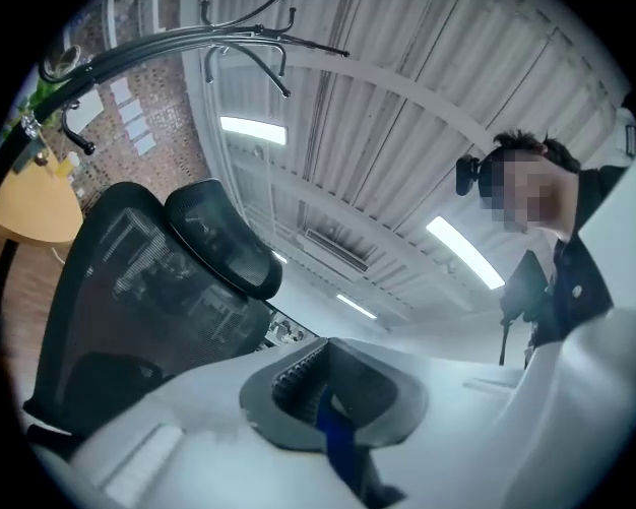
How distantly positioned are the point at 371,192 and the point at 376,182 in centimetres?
16.3

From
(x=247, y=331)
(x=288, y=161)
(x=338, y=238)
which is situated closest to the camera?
(x=247, y=331)

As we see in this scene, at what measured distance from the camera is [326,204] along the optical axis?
2211 mm

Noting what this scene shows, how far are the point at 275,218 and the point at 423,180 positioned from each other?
293.2 centimetres

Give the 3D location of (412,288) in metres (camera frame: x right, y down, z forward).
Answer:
(1.885, 0.664, 2.702)

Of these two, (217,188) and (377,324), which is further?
(377,324)

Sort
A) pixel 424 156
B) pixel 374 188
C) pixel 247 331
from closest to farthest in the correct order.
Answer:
pixel 247 331 → pixel 424 156 → pixel 374 188

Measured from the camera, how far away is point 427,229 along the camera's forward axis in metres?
1.205

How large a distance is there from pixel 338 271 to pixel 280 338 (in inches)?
70.79

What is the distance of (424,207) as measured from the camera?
1584 millimetres

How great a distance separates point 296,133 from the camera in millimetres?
1746

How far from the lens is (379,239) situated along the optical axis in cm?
205.9

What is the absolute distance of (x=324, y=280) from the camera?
4.205 meters

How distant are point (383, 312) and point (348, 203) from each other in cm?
284.8

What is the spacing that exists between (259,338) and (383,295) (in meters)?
3.362

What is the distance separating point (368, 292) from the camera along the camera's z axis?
328.1cm

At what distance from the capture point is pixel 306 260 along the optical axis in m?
3.783

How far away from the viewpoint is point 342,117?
133.9 cm

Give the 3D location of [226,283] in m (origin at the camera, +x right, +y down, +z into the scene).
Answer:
(-0.221, 0.070, 0.334)

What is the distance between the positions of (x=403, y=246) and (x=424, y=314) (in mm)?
1934

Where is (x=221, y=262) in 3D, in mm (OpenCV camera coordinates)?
(-222, 18, 324)

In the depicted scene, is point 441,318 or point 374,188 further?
point 441,318
